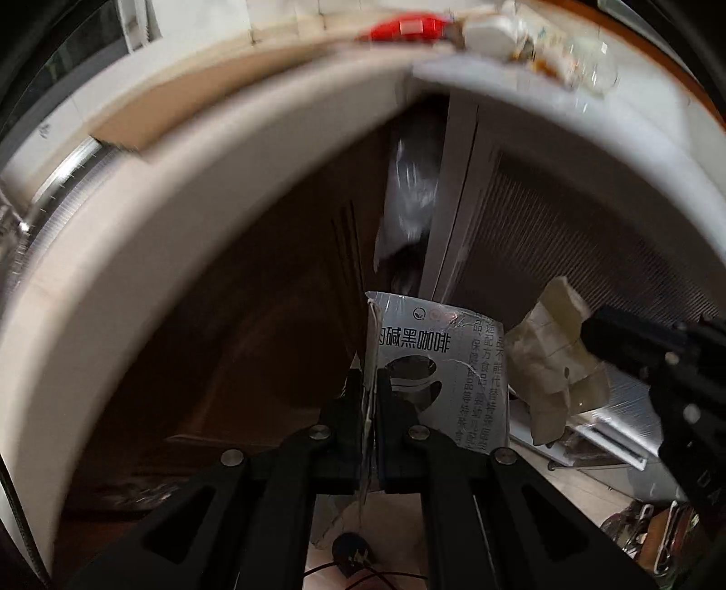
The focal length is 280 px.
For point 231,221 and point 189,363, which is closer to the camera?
point 231,221

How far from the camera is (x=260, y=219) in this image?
125 mm

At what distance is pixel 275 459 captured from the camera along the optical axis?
6.5 cm

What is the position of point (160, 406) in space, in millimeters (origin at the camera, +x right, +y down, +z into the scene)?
(-114, 57, 122)

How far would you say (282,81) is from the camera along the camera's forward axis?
99 millimetres

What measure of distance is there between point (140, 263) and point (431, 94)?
193 mm

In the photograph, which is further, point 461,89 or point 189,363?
point 189,363

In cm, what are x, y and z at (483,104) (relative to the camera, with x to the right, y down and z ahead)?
(7.1, -11.7, 11.9)

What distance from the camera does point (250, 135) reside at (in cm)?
8.3

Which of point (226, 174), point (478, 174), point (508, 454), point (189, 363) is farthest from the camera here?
point (478, 174)

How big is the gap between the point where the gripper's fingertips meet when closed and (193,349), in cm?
9.1

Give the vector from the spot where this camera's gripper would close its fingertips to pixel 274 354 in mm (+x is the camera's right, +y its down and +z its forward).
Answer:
(-72, 5, 93)

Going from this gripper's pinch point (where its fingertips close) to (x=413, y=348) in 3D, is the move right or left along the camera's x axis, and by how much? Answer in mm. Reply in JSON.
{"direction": "right", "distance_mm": 26}

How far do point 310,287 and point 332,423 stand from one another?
0.477 ft

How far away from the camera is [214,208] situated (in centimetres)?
8.8

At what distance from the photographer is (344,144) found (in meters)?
0.13

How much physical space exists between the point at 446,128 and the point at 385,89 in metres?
0.05

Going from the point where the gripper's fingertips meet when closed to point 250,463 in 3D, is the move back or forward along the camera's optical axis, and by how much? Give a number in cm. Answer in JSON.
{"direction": "back", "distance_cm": 6.4}

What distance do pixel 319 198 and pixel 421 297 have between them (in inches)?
8.12

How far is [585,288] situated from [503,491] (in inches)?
8.40

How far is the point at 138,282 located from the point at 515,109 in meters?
0.18

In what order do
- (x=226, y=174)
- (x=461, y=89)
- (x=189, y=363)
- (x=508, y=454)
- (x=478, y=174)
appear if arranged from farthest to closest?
(x=478, y=174), (x=189, y=363), (x=461, y=89), (x=226, y=174), (x=508, y=454)

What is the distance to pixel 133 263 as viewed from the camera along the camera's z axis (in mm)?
68

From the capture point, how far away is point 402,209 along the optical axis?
0.689 ft

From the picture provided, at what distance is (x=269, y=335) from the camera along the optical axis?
0.20 metres

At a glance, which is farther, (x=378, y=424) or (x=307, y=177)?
(x=307, y=177)

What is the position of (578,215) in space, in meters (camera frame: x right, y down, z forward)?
(0.150, -0.063, 0.142)
